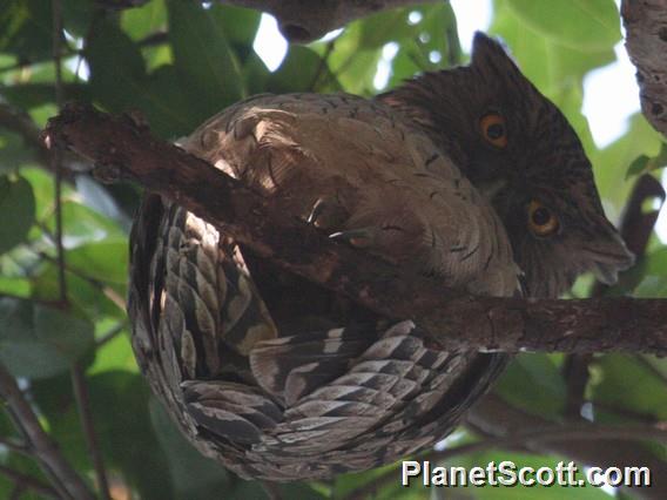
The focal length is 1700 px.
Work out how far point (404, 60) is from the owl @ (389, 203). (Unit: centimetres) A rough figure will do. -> 34 centimetres
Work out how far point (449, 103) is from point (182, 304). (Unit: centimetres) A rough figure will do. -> 29 centimetres
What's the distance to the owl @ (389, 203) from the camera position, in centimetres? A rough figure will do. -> 92 centimetres
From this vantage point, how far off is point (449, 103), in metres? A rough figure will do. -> 1.11 metres
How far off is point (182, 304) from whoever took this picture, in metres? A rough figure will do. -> 0.90 metres
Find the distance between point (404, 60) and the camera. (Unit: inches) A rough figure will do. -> 49 inches
